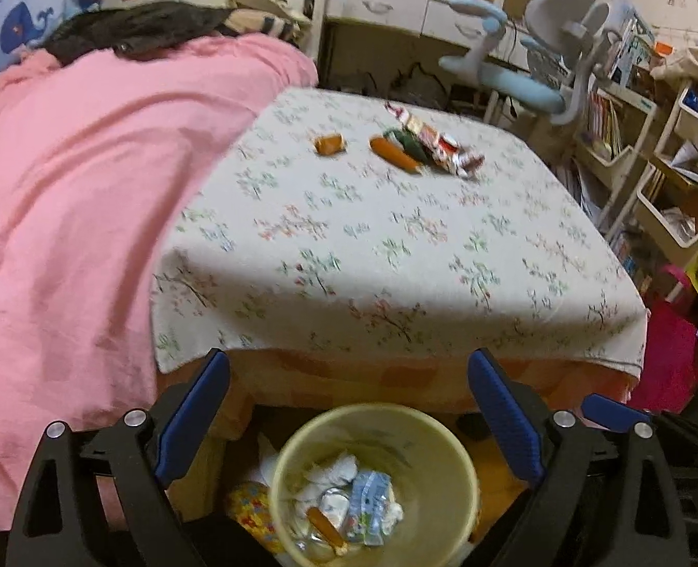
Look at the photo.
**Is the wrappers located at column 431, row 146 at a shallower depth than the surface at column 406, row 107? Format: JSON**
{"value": true}

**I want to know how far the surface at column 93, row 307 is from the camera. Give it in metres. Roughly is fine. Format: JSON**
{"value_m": 0.15}

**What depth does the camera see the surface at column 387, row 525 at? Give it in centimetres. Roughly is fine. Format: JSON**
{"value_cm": 40}

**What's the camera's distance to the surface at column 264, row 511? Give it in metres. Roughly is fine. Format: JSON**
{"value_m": 0.38}

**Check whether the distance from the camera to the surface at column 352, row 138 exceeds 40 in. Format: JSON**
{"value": false}

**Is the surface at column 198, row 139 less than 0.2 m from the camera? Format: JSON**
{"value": false}

